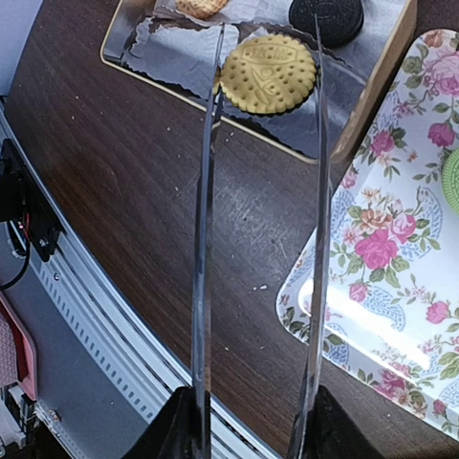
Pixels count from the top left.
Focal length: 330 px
Which is it in the photo: is the yellow cookie at (268, 76) to the left or to the right of the black cookie at (340, 16)?

left

Estimate from the photo: is the floral tray at (436, 317) within 6 centimeters of the gripper's fingertips in a straight line? (Y/N)

N

With the black cookie at (340, 16) as the reference, is the floral tray at (436, 317) down or up on screen?

down

For the yellow cookie at (268, 76) to reach the floral tray at (436, 317), which vertical direction in the image does it need to move?

down

